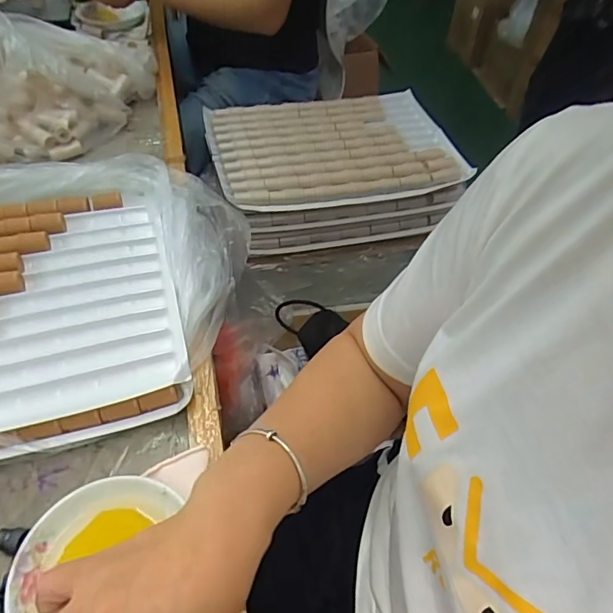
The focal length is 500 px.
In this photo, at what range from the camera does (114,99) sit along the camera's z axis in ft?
2.548

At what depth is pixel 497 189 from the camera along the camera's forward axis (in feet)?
0.861

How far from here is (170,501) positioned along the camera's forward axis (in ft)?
1.297

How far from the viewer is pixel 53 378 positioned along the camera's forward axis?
45.4 cm

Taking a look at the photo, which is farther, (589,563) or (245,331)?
(245,331)

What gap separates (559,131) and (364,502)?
337mm

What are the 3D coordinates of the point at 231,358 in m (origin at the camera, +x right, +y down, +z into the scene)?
(-0.115, 0.080, 0.759)

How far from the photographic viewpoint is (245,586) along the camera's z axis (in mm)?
272

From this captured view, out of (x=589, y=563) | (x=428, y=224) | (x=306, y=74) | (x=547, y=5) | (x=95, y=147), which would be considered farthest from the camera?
(x=547, y=5)

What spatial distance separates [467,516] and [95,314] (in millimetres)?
405

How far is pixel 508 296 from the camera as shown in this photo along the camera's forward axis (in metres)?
0.243

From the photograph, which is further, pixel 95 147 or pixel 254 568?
pixel 95 147

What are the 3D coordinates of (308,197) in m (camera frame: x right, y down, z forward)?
(0.003, -0.182, 0.827)

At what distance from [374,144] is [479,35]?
1.877 meters

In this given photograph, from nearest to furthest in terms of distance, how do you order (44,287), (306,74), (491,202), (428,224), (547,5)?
(491,202), (44,287), (428,224), (306,74), (547,5)

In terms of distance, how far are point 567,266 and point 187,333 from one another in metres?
0.372

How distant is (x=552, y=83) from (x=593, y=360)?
173.8 centimetres

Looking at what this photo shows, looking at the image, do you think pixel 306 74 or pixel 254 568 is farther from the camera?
pixel 306 74

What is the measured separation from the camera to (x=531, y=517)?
8.72 inches

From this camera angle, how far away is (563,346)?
0.710 ft

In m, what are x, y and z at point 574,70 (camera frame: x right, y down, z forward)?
(0.836, -0.735, 1.545)

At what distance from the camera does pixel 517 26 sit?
206.5cm

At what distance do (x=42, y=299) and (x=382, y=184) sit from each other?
0.570 m
